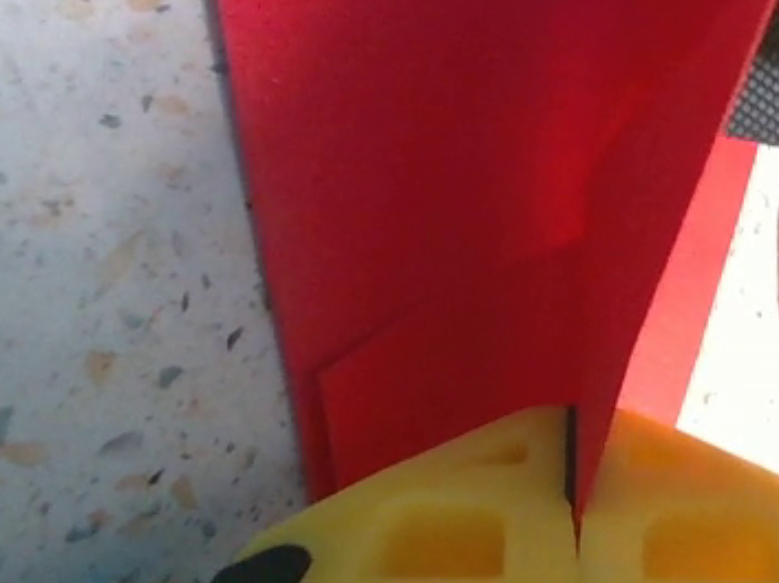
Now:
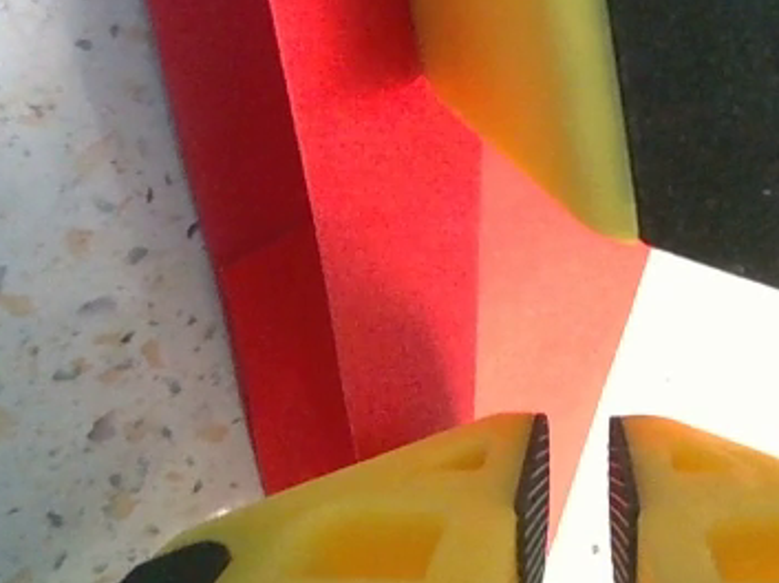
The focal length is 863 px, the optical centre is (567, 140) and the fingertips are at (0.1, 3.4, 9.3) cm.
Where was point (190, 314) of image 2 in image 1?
[229, 440]
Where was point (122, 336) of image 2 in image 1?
[150, 477]
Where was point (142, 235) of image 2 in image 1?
[175, 351]
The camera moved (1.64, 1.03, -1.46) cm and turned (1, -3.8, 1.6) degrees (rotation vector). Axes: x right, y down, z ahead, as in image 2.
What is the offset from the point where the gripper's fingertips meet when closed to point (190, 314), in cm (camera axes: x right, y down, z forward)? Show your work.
Same point in image 1: (229, 440)
Lens distortion: small
With the camera's turn undone = (229, 440) rotated by (-1, 3.8, -1.6) degrees = (300, 458)
Disparity in y = 458 - 314 = 144 px
Pixels from centre = 458 - 140 = 318 px
Depth = (focal length * move down - pixels from centre * move ahead) / disparity = (863 * 1.03 - 318 * (-1.46)) / 144 = (888.89 - (-464.28)) / 144 = 1353.17 / 144 = 9.4 cm
Right of the camera = (x - centre x) * depth / focal length = (190 - 567) * 9.4 / 863 = -4.1 cm
Down from the camera = (y - centre y) * depth / focal length = (314 - 140) * 9.4 / 863 = 1.9 cm
From the fingertips = (right, down, depth) - fingertips = (-4.1, 1.9, 9.4) - (0.1, 3.4, 9.3) = (-4.2, -1.5, 0.1) cm
If I closed now, would that point be between the fingertips? maybe
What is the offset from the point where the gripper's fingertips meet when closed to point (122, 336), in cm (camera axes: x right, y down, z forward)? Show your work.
Same point in image 1: (150, 477)
Lens distortion: small
With the camera's turn undone = (150, 477) rotated by (-1, 3.8, -1.6) degrees = (225, 495)
Disparity in y = 495 - 336 = 159 px
Pixels from centre = 495 - 140 = 355 px
Depth = (focal length * move down - pixels from centre * move ahead) / disparity = (863 * 1.03 - 355 * (-1.46)) / 159 = (888.89 - (-518.3)) / 159 = 1407.19 / 159 = 8.9 cm
Right of the camera = (x - centre x) * depth / focal length = (122 - 567) * 8.9 / 863 = -4.6 cm
Down from the camera = (y - centre y) * depth / focal length = (336 - 140) * 8.9 / 863 = 2.0 cm
From the fingertips = (right, down, depth) - fingertips = (-4.6, 2.0, 8.9) - (0.1, 3.4, 9.3) = (-4.7, -1.4, -0.4) cm
If I closed now, would that point be between the fingertips? maybe
